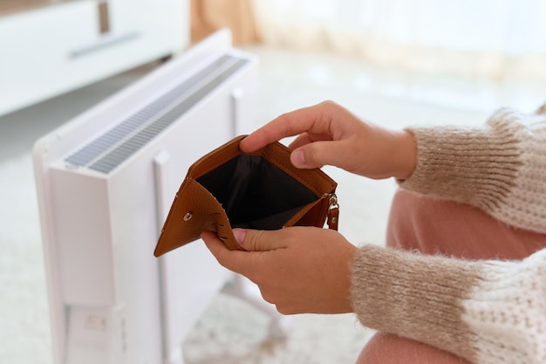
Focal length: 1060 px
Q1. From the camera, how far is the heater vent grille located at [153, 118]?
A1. 6.0 ft

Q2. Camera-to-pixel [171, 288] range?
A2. 6.2 ft

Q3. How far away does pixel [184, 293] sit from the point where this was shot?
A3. 6.5 ft

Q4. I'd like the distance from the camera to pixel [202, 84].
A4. 6.5 ft

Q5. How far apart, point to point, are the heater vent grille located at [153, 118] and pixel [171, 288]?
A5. 1.0 ft

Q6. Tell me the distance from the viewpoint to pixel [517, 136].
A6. 5.5 ft

